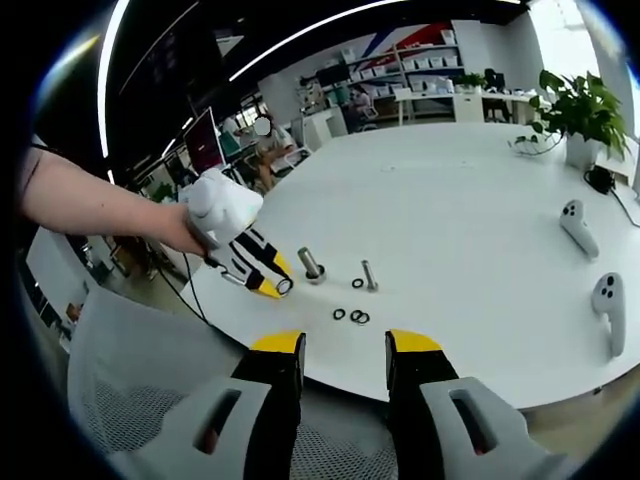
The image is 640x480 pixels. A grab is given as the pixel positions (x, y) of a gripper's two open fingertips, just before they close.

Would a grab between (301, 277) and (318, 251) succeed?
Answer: Yes

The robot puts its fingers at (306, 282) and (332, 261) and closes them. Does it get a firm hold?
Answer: No

